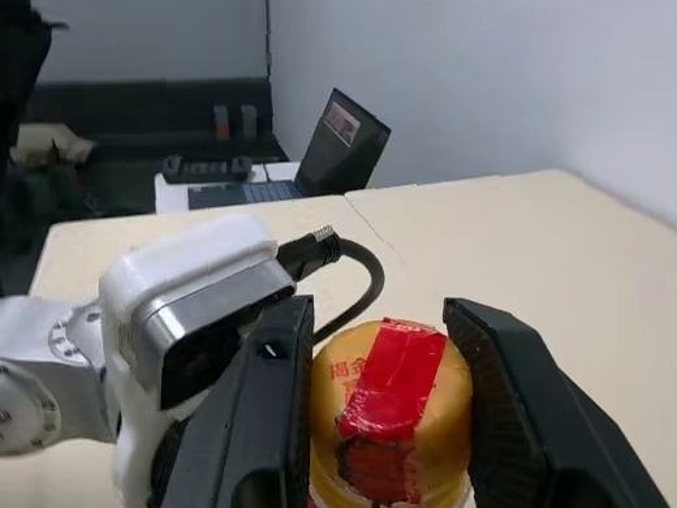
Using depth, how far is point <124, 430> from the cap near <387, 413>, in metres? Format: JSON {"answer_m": 0.116}
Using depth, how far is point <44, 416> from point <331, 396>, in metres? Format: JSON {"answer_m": 0.176}
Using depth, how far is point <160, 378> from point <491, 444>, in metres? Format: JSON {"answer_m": 0.082}
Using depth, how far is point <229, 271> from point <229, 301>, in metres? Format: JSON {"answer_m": 0.008}
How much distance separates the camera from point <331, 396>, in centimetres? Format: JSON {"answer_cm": 8.0}
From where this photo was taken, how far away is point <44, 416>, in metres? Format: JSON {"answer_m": 0.203}
